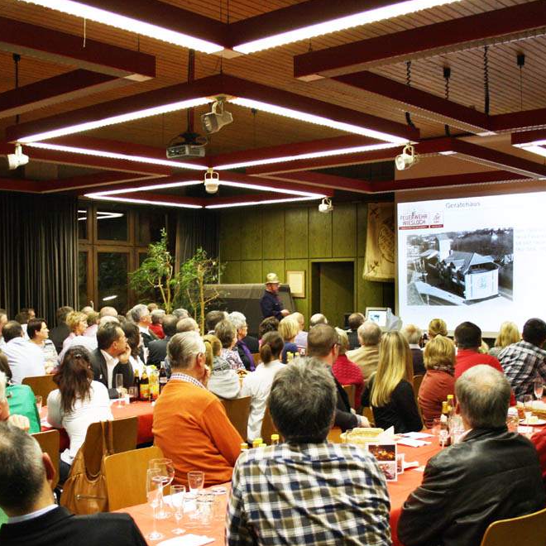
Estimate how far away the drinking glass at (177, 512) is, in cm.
311.9
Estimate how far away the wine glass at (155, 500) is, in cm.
300.0
